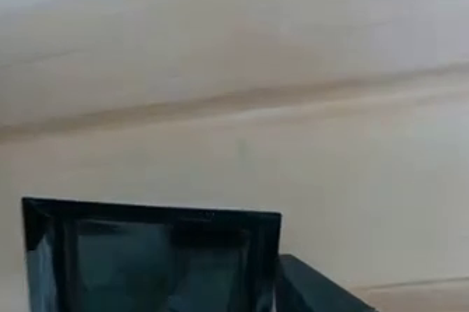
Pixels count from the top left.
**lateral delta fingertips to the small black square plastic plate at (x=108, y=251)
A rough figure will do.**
left: 0.04 m

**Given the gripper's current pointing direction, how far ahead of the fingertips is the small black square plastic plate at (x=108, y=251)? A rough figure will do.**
0.01 m

